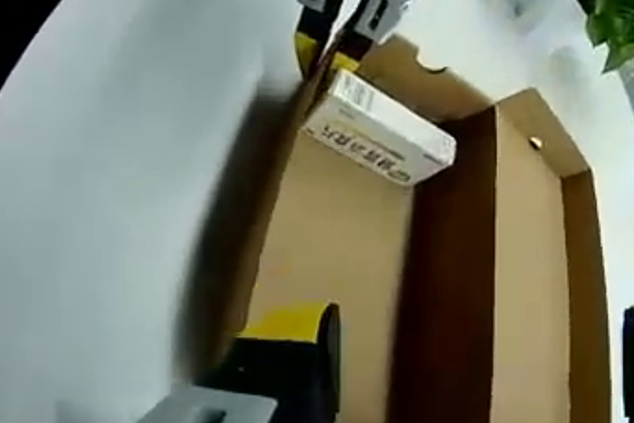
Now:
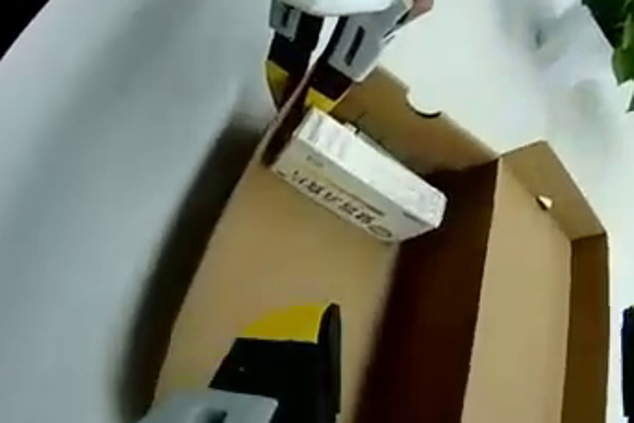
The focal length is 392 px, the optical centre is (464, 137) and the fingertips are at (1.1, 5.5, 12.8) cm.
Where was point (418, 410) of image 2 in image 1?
[441, 331]
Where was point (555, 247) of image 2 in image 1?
[548, 185]
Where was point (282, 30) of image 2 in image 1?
[311, 4]
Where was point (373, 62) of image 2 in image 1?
[394, 26]
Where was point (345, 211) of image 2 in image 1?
[368, 159]
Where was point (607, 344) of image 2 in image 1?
[602, 275]
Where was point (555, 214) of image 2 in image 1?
[545, 154]
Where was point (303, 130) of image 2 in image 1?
[336, 88]
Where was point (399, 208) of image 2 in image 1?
[419, 150]
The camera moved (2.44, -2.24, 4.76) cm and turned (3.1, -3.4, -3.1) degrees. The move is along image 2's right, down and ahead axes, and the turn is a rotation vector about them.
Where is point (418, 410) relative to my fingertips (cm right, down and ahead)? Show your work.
In image 1: (441, 331)
Lens distortion: too large to triangulate
Estimated depth ~ 20.0 cm
Right of the camera ~ -2.9 cm
Down from the camera ~ 17.0 cm
From the fingertips = (right, down, depth) - fingertips = (-2.9, 17.0, 20.0) - (1.1, 5.5, 12.8) = (-4.0, 11.5, 7.2) cm
Would the fingertips close on that exact spot? no
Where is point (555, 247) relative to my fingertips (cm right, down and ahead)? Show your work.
In image 1: (548, 185)
Lens distortion: too large to triangulate
Estimated depth ~ 35.0 cm
Right of the camera ~ 8.5 cm
Down from the camera ~ 10.3 cm
From the fingertips = (right, down, depth) - fingertips = (8.5, 10.3, 35.0) - (1.1, 5.5, 12.8) = (7.4, 4.8, 22.2) cm
Would the fingertips close on that exact spot? no
